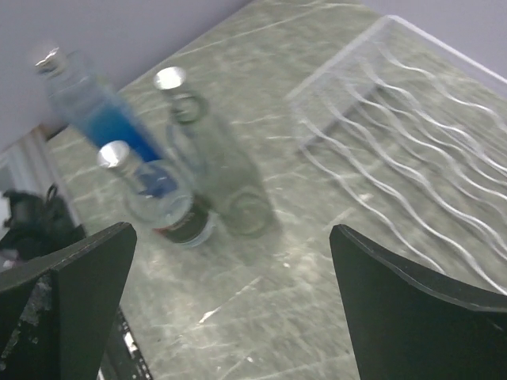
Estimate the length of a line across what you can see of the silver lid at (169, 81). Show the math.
True span ≈ 3.6 cm
Endpoints: (155, 83), (185, 79)
Span in pixels = √((185 - 155)² + (83 - 79)²) = 30 px
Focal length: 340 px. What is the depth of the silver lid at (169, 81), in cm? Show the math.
Distance = focal length × true span / span in pixels = 340 × 3.6 / 30 = 40.8 cm
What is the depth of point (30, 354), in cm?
8.1
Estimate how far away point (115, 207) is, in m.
0.631
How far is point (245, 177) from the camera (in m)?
0.420
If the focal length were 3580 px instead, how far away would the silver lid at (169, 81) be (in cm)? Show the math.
Distance = focal length × true span / span in pixels = 3580 × 3.6 / 30 = 429.6 cm
